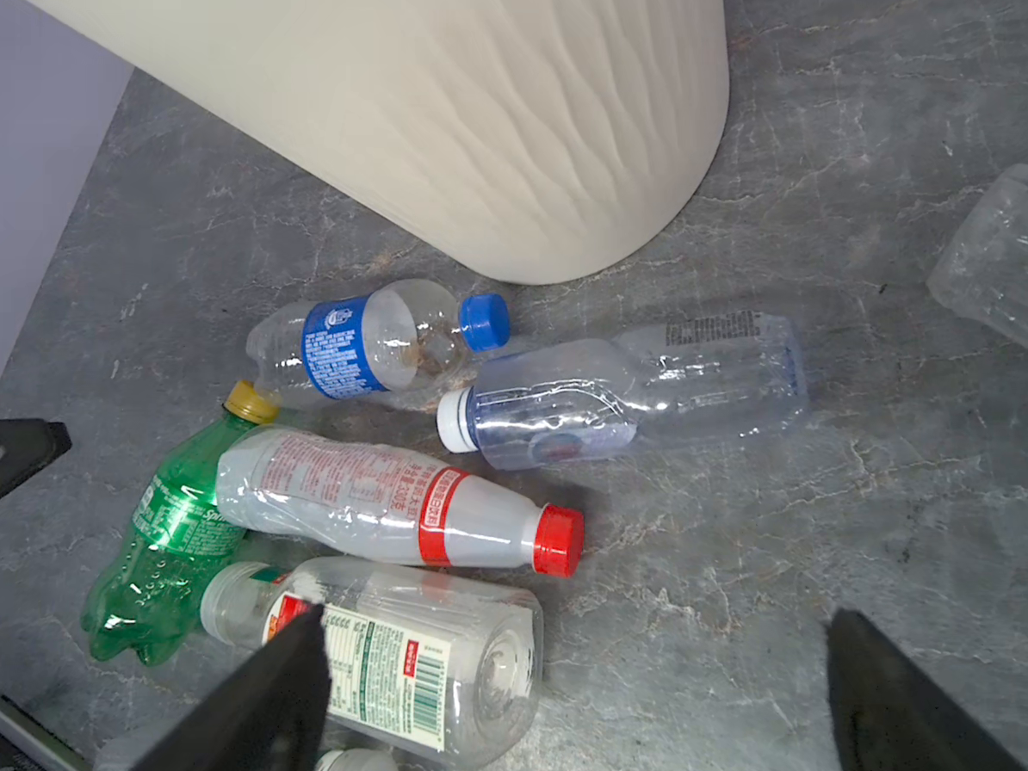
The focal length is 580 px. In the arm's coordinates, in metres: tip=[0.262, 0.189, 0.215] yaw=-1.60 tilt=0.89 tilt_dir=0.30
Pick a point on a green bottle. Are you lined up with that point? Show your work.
Green bottle: at (179, 539)
Going straight down, the gripper lands at: (733, 578)
Error right in the picture ≈ -0.307 m
Error up in the picture ≈ 0.019 m
Picture right, in the arm's axes = (cos(yaw), sin(yaw)) = (cos(-1.60), sin(-1.60)) = (-0.029, -1.000)
Picture up, in the arm's axes = (-sin(yaw), cos(yaw)) = (1.000, -0.029)
Move = error right × picture right + error up × picture up = -0.307 × (-0.029, -1.000) + 0.019 × (1.000, -0.029) = (0.028, 0.306) m
New position = tip + move = (0.262, 0.189) + (0.028, 0.306) = (0.290, 0.495) m
Distance to move = √(0.028² + 0.306²) = 0.307 m
Lined up (within 0.02 m)? 0.307 ≥ 0.02, so no
